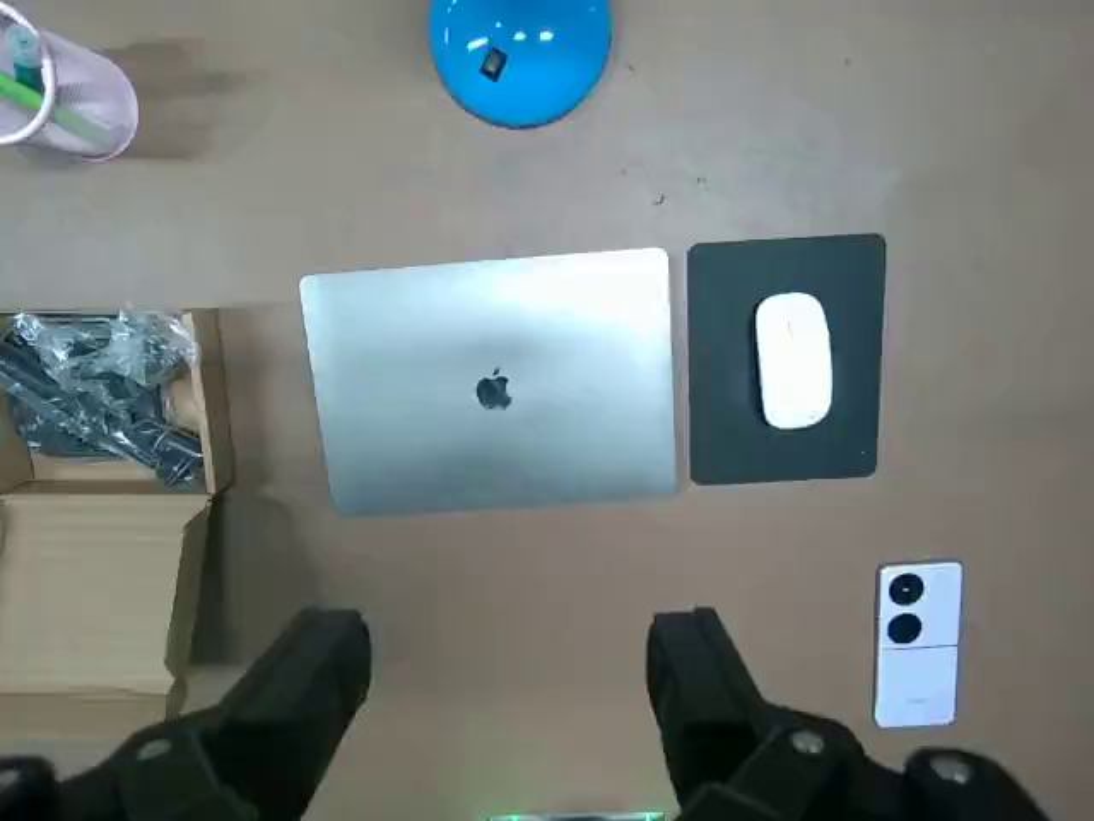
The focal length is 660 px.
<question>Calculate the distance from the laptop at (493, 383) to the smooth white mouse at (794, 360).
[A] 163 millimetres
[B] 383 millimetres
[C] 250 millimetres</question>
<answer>C</answer>
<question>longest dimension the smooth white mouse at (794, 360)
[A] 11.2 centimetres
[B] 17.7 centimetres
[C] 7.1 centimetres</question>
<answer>A</answer>
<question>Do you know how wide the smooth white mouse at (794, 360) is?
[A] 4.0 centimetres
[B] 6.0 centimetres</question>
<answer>B</answer>
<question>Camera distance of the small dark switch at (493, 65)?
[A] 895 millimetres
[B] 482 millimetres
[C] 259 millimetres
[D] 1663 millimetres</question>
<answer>B</answer>
